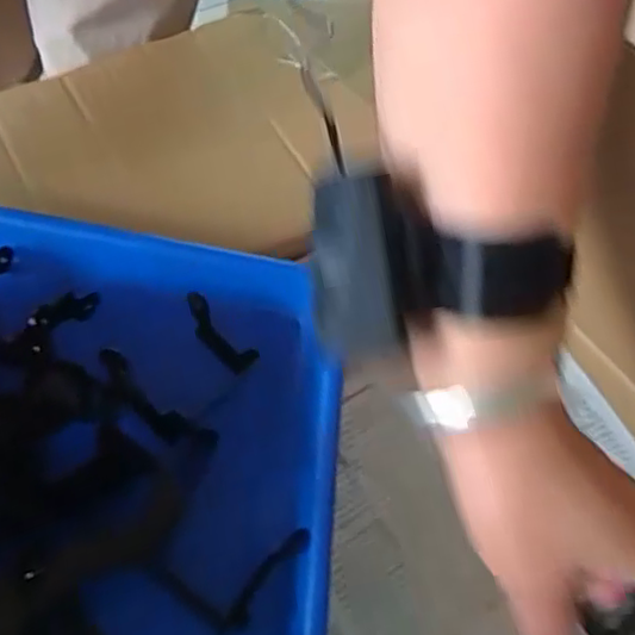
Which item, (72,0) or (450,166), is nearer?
(450,166)

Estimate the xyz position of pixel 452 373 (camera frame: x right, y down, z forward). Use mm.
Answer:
(48, 18, 287)

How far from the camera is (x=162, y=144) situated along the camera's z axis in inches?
19.03

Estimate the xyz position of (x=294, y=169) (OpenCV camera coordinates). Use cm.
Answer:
(-1.6, -9.9, 48.1)

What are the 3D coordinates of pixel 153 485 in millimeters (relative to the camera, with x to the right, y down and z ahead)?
(-77, 74, 355)

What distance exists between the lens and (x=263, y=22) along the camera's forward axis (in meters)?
0.54

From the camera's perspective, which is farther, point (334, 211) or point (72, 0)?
point (72, 0)

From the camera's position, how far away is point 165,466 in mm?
359

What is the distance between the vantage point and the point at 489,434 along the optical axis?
290mm

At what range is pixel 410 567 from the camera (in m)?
0.46

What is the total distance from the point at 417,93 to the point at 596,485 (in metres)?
0.15

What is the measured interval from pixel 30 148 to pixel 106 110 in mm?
59

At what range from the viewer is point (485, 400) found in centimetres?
28.7

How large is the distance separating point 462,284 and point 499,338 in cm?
2.5

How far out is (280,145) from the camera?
0.49 meters

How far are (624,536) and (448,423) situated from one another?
0.222 feet

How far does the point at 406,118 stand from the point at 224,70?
287 millimetres

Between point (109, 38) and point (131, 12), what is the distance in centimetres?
3.7

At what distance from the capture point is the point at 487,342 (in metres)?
0.28

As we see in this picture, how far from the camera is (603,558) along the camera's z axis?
11.15 inches
